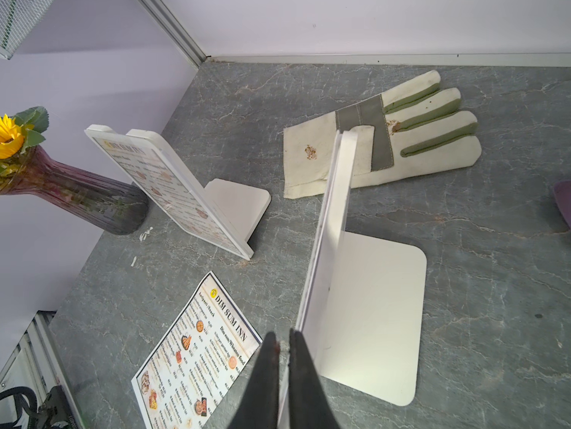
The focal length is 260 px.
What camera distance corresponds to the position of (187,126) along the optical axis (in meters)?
0.59

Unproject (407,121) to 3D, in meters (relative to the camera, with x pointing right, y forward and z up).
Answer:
(0.162, 0.339, 0.116)

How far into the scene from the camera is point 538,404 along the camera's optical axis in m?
0.22

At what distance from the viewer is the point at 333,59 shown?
1.481 feet

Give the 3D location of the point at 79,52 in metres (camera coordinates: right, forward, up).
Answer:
(-0.429, 0.510, 0.314)

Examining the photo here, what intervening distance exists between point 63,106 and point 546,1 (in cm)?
78.2

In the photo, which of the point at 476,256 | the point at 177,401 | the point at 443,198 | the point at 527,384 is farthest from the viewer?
the point at 177,401

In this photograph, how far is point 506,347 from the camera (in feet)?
0.78

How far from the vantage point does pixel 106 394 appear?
1.421 feet

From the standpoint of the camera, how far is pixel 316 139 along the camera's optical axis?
0.40 meters

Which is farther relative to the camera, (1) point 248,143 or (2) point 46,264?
(2) point 46,264

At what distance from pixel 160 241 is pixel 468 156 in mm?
508

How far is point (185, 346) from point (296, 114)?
1.292ft

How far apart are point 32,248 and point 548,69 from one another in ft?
3.00

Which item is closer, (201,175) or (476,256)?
(476,256)

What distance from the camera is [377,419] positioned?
263mm

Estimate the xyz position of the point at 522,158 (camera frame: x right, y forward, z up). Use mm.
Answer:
(255, 278, 57)

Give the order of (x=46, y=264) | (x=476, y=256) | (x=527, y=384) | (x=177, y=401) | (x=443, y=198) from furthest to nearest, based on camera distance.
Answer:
(x=46, y=264), (x=177, y=401), (x=443, y=198), (x=476, y=256), (x=527, y=384)

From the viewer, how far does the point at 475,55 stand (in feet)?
1.11

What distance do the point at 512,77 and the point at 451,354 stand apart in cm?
30.8

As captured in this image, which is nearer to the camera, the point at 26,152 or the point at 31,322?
the point at 26,152

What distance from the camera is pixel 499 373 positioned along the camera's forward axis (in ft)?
0.77

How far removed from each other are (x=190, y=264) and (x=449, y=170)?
406mm
